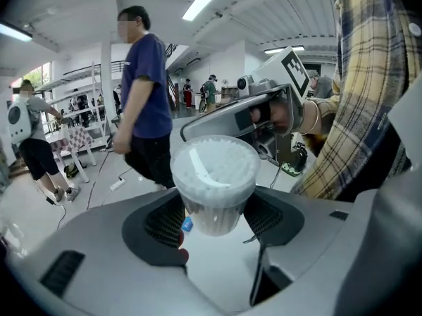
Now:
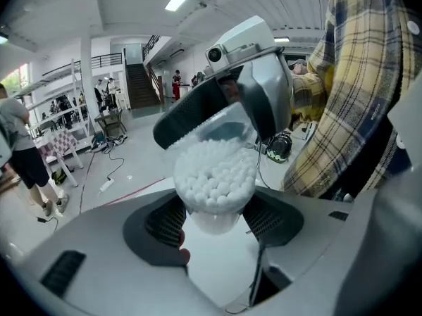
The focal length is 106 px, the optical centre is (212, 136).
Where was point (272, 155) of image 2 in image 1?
[286, 168]
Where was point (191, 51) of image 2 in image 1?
[208, 60]
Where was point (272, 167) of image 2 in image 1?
[285, 179]
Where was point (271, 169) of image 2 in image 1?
[284, 182]
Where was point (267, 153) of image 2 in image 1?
[281, 166]
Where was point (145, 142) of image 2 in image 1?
hidden
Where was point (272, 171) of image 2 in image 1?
[284, 183]
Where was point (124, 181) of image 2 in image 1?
[134, 183]
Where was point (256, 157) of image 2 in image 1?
[270, 169]
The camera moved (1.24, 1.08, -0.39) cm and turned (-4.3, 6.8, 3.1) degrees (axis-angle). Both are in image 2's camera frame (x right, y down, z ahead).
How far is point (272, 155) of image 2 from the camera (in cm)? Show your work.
Same point in image 1: (286, 168)
Lens distortion: too large to triangulate
Estimated depth ~ 150.5 cm
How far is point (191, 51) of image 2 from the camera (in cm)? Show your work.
Same point in image 1: (208, 60)
Lens distortion: too large to triangulate
Estimated depth ~ 374.1 cm
